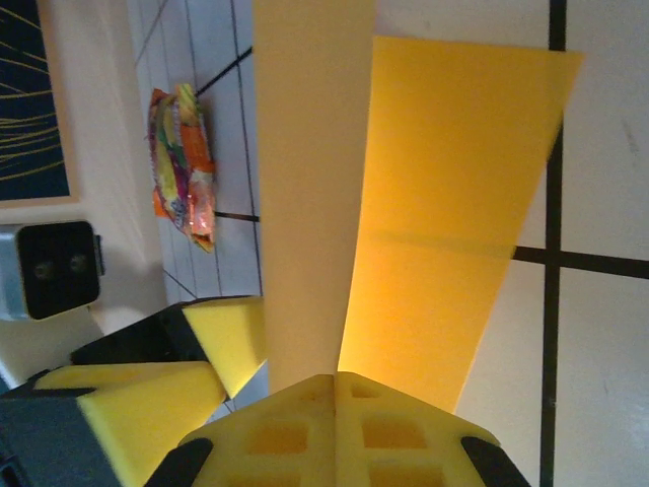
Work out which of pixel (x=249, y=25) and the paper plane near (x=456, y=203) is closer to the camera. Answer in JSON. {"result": "paper plane near (x=456, y=203)"}
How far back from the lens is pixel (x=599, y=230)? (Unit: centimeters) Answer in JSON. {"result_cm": 9.0}
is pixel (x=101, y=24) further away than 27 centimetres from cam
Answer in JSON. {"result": true}
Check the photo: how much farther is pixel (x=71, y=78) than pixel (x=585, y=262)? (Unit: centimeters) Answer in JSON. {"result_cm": 50.4}
